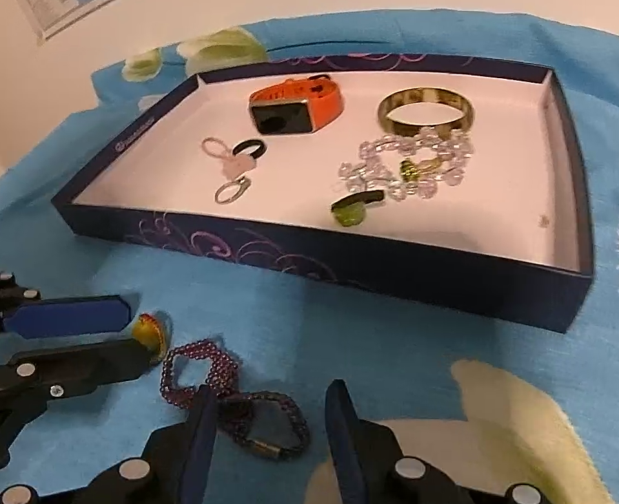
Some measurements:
How far is the spot at pixel column 346, row 254 from where the picture was taken?
Approx. 14.4 cm

depth from camera for the spot at pixel column 412, row 283
Approx. 14.0 cm

Tell me the distance between the spot at pixel column 58, row 152 and the spot at pixel column 412, row 283.
Approx. 43.1 cm

depth of the spot at pixel column 58, row 152
Approx. 38.8 cm

